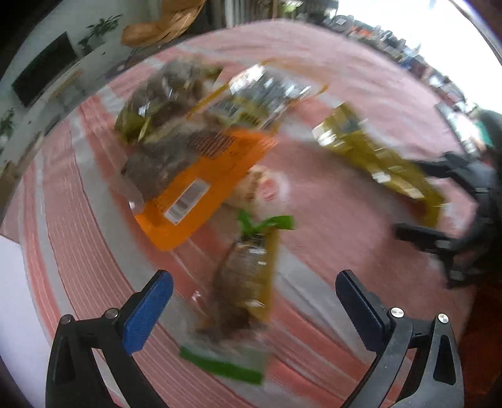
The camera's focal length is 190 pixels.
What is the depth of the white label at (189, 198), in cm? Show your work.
Real size: about 3.3 cm
Edge pixels: (169, 220), (205, 181)
Size in pixels = sqrt((205 - 169)^2 + (220 - 181)^2) = 53 px
Depth = focal length * real size / size in pixels = 190 * 3.3 / 53 = 11.8 cm
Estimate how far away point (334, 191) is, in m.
0.152
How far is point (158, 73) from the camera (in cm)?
14.3
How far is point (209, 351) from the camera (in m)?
0.109
